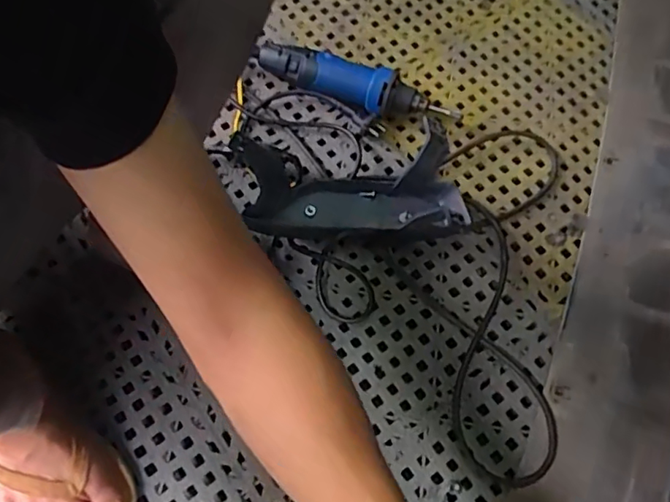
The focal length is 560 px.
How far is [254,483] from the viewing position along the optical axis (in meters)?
0.590

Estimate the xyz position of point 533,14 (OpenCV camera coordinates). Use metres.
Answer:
(0.297, -0.353, 0.837)

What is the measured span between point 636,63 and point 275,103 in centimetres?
51.6

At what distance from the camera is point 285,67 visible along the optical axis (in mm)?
759

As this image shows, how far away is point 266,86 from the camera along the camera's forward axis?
2.603 ft

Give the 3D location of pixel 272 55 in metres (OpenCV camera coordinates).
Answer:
(-0.085, -0.266, 0.761)

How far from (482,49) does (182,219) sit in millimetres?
673

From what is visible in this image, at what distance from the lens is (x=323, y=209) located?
69.6cm

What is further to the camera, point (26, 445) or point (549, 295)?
point (549, 295)

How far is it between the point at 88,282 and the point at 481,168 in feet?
1.695

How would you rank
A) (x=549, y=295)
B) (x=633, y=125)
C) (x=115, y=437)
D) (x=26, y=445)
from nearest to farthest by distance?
(x=26, y=445), (x=115, y=437), (x=549, y=295), (x=633, y=125)

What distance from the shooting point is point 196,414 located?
61.9 cm

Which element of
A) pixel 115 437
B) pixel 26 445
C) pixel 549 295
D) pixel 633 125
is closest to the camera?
pixel 26 445

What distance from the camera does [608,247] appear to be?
0.696 meters

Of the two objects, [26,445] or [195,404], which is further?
[195,404]

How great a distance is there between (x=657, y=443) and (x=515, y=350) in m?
0.174

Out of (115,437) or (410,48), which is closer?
(115,437)

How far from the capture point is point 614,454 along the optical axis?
1.971 ft

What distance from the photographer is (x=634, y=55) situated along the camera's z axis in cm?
80.3

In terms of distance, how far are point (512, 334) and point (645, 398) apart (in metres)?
0.156

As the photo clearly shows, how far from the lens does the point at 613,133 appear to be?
29.80 inches

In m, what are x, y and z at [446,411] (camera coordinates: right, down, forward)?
(0.124, 0.179, 0.623)

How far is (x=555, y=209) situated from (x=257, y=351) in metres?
0.518
